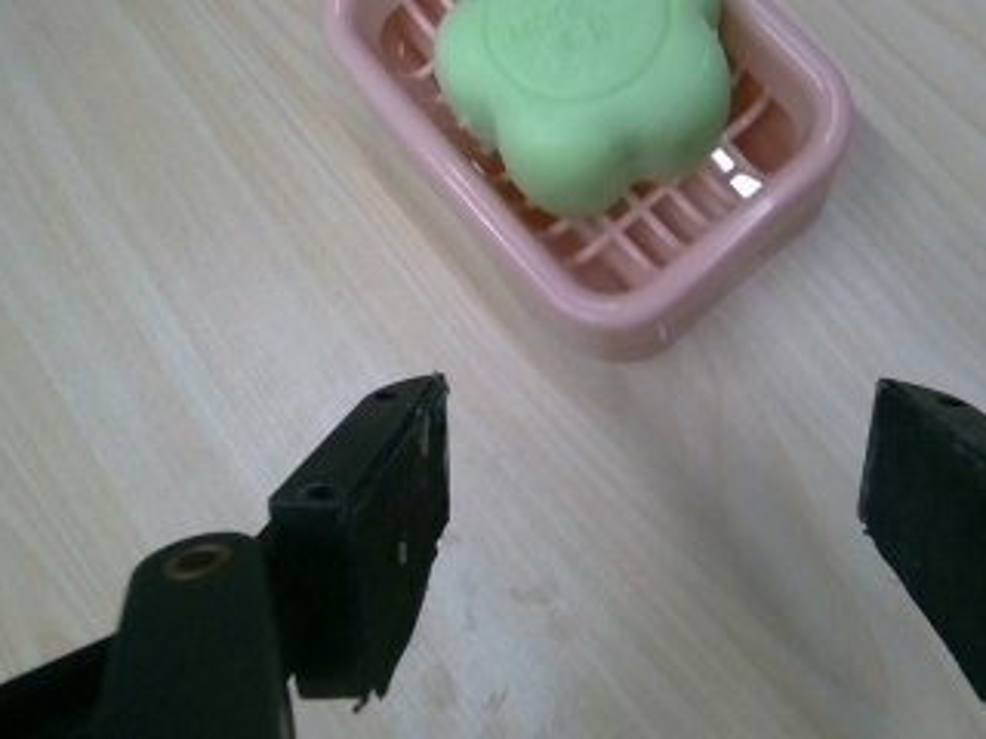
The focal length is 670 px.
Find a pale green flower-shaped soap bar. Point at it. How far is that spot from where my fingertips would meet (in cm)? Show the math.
Where the fingertips would meet: pixel (643, 408), depth ≈ 11.2 cm
Pale green flower-shaped soap bar: pixel (583, 81), depth ≈ 13.4 cm
Forward = object depth − fingertip depth = 13.4 − 11.2 = 2.2 cm
Right of the fingertips ≈ -1.0 cm
Down from the fingertips ≈ -6.4 cm
Distance = √(forward² + right² + down²) = √(2.2² + (-1.0)² + (-6.4)²) = 6.8 cm
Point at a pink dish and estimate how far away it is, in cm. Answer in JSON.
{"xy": [627, 269], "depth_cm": 16.6}
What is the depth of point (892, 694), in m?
0.159
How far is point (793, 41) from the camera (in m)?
0.152
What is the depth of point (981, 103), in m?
0.176
